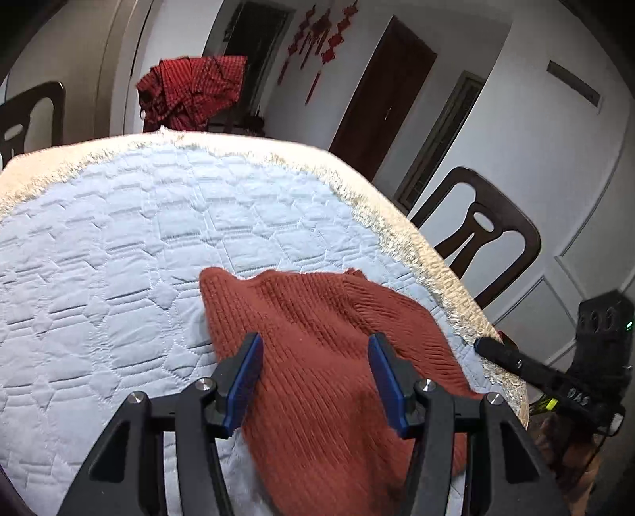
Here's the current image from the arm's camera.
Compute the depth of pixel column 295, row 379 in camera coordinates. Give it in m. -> About 0.116 m from the camera.
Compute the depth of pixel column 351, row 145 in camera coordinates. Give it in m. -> About 2.399 m from the camera.
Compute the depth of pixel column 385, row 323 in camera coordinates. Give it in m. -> About 0.172 m from the camera.
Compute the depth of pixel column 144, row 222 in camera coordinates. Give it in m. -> About 0.213 m from the camera.
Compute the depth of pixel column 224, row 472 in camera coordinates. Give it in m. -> About 0.104 m from the camera.
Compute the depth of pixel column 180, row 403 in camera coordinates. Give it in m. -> About 0.063 m from the camera.
